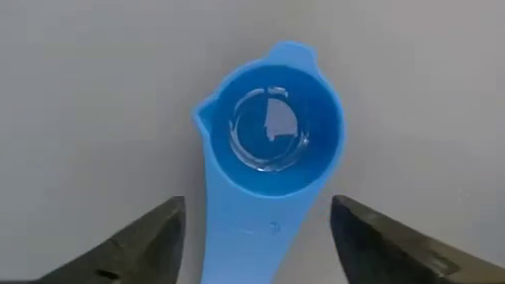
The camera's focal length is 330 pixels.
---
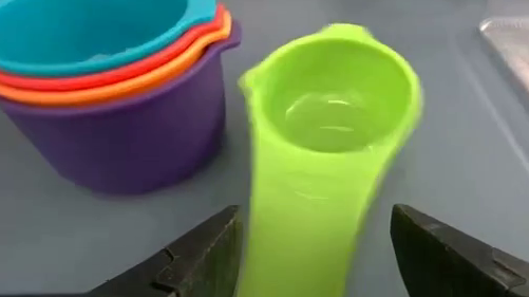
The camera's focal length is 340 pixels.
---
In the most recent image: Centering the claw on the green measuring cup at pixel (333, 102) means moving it 0.8 centimetres to the right and 2.7 centimetres up.
